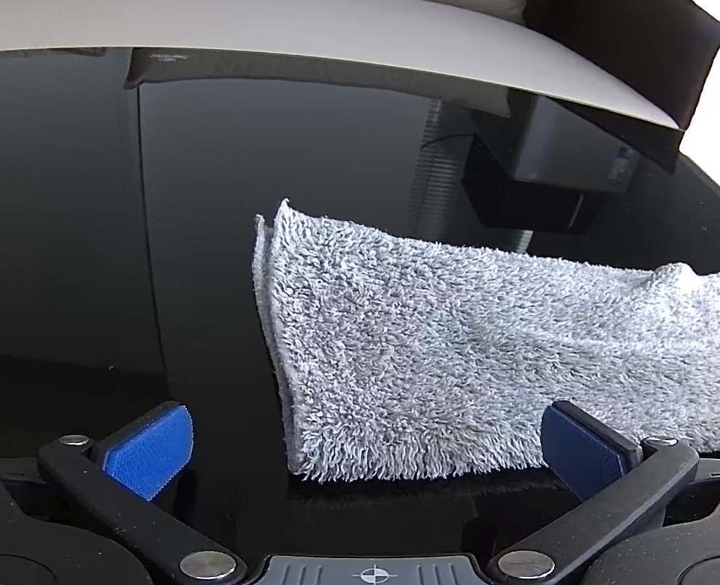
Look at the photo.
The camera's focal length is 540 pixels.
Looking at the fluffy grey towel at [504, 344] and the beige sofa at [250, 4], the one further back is the beige sofa.
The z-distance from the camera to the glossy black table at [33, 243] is 23.4 cm.
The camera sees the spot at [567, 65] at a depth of 85.0 cm.
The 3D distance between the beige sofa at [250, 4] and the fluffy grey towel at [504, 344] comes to 77.8 cm.
